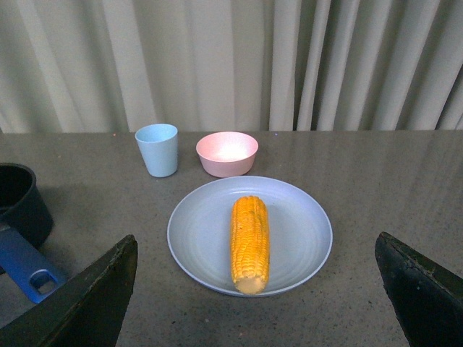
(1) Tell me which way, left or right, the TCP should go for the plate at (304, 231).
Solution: right
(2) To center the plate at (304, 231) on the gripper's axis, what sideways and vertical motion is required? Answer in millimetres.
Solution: right by 95 millimetres, down by 206 millimetres
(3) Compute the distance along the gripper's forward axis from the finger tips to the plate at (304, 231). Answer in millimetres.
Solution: 243 millimetres
